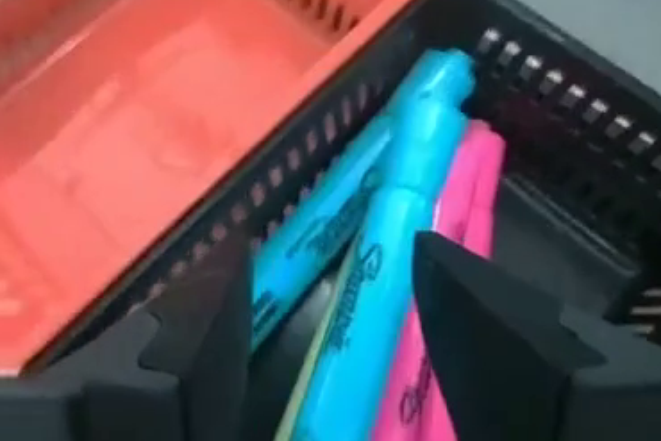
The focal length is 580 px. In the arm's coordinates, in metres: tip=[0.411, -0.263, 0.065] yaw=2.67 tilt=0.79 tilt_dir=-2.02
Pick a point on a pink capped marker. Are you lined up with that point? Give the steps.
Pink capped marker: at (408, 384)
Going straight down, the gripper lands at: (317, 310)
Offset right in the image ≈ 0.020 m
Offset up in the image ≈ -0.021 m
Image right, in the arm's axes = (cos(yaw), sin(yaw)) = (cos(2.67), sin(2.67)) = (-0.891, 0.454)
Image up, in the arm's axes = (-sin(yaw), cos(yaw)) = (-0.454, -0.891)
Move = offset right × image right + offset up × image up = 0.020 × (-0.891, 0.454) + (-0.021) × (-0.454, -0.891) = (-0.008, 0.028) m
New position = tip + move = (0.411, -0.263) + (-0.008, 0.028) = (0.403, -0.235) m
Distance to move = √((-0.008)² + 0.028²) = 0.029 m
Lined up (within 0.02 m)? 0.029 ≥ 0.02, so no
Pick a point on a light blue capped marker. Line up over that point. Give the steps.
Light blue capped marker: at (374, 265)
Going straight down, the gripper lands at: (317, 310)
Offset right in the image ≈ 0.012 m
Offset up in the image ≈ 0.005 m
Image right, in the arm's axes = (cos(yaw), sin(yaw)) = (cos(2.67), sin(2.67)) = (-0.891, 0.454)
Image up, in the arm's axes = (-sin(yaw), cos(yaw)) = (-0.454, -0.891)
Move = offset right × image right + offset up × image up = 0.012 × (-0.891, 0.454) + 0.005 × (-0.454, -0.891) = (-0.013, 0.001) m
New position = tip + move = (0.411, -0.263) + (-0.013, 0.001) = (0.398, -0.262) m
Distance to move = √((-0.013)² + 0.001²) = 0.013 m
Lined up already (within 0.02 m)? 0.013 < 0.02, so yes
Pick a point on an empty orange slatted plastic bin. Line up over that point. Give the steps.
Empty orange slatted plastic bin: at (88, 102)
Going straight down, the gripper lands at: (317, 310)
Offset right in the image ≈ -0.080 m
Offset up in the image ≈ 0.073 m
Image right, in the arm's axes = (cos(yaw), sin(yaw)) = (cos(2.67), sin(2.67)) = (-0.891, 0.454)
Image up, in the arm's axes = (-sin(yaw), cos(yaw)) = (-0.454, -0.891)
Move = offset right × image right + offset up × image up = -0.080 × (-0.891, 0.454) + 0.073 × (-0.454, -0.891) = (0.038, -0.101) m
New position = tip + move = (0.411, -0.263) + (0.038, -0.101) = (0.449, -0.364) m
Distance to move = √(0.038² + (-0.101)²) = 0.108 m
Lined up already (within 0.02 m)? 0.108 ≥ 0.02, so no
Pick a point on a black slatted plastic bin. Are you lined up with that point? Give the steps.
Black slatted plastic bin: at (633, 209)
Going straight down, the gripper lands at: (317, 310)
Offset right in the image ≈ 0.091 m
Offset up in the image ≈ 0.025 m
Image right, in the arm's axes = (cos(yaw), sin(yaw)) = (cos(2.67), sin(2.67)) = (-0.891, 0.454)
Image up, in the arm's axes = (-sin(yaw), cos(yaw)) = (-0.454, -0.891)
Move = offset right × image right + offset up × image up = 0.091 × (-0.891, 0.454) + 0.025 × (-0.454, -0.891) = (-0.092, 0.019) m
New position = tip + move = (0.411, -0.263) + (-0.092, 0.019) = (0.319, -0.244) m
Distance to move = √((-0.092)² + 0.019²) = 0.094 m
Lined up (within 0.02 m)? 0.094 ≥ 0.02, so no
